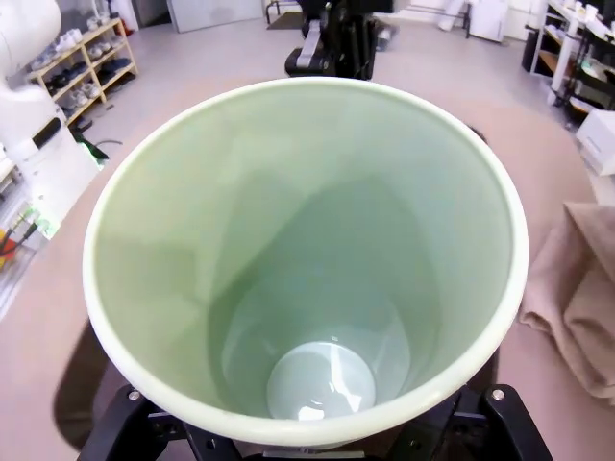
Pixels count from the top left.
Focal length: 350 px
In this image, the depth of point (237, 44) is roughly 2.8 m.
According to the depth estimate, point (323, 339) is 0.2 m from the camera.
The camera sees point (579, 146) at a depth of 1.7 m.
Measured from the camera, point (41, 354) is 0.2 m away.
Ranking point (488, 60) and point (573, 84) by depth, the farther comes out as point (488, 60).
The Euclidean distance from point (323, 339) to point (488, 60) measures 3.0 m.
